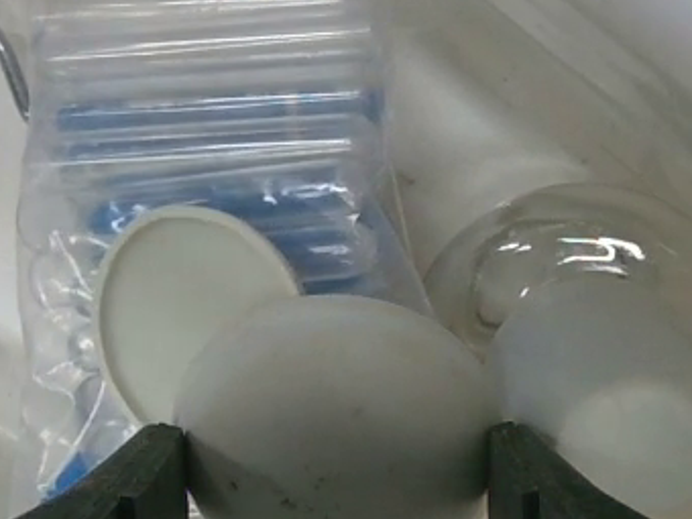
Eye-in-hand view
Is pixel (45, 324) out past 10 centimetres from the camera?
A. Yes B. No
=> A.
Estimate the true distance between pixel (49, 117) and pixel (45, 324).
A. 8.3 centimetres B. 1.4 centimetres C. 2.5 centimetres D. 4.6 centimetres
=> D.
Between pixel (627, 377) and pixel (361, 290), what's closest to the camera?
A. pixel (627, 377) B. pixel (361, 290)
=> A.
